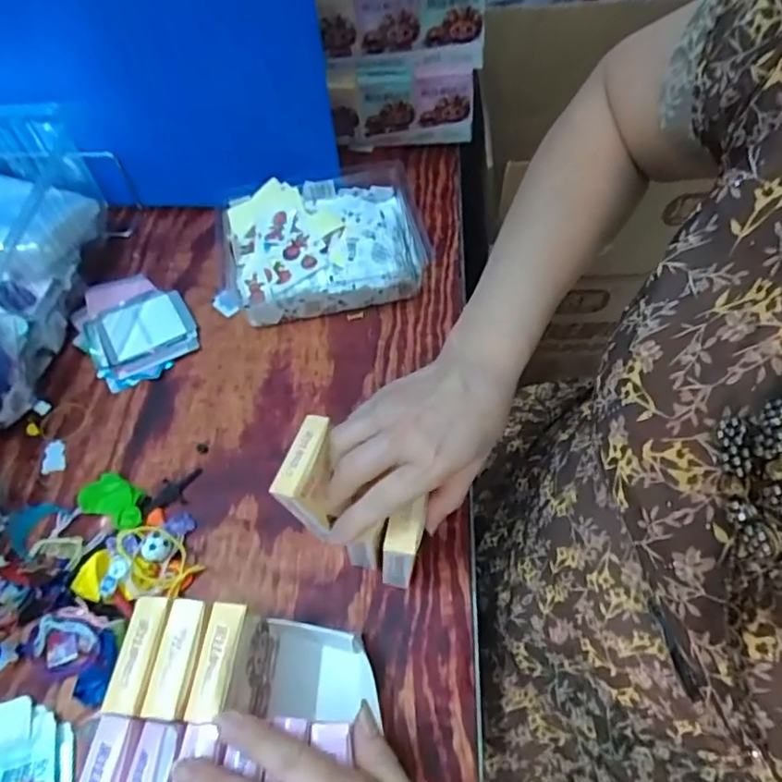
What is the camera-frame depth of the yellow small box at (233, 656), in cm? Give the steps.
Edges: (241, 604), (211, 723)
Real span parallel to the image plane ≈ 8.1 cm
Span in the image = √((241 − 211)² + (723 − 604)²) = 123 px
Focal length ≈ 570 px
Depth = focal length × real span ÷ span in the image = 570 × 8.1 ÷ 123 = 37.5 cm
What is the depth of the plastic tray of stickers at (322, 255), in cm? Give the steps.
Edges: (214, 299), (430, 259)
Real span parallel to the image plane ≈ 23.6 cm
Span in the image = √((430 − 214)² + (299 − 259)²) = 220 px
Depth = focal length × real span ÷ span in the image = 570 × 23.6 ÷ 220 = 61.1 cm
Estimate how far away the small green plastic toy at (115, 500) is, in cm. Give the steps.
Edges: (77, 496), (145, 496)
Real span parallel to the image plane ≈ 5.9 cm
Span in the image = 145 − 77 = 68 px
Depth = focal length × real span ÷ span in the image = 570 × 5.9 ÷ 68 = 49.5 cm
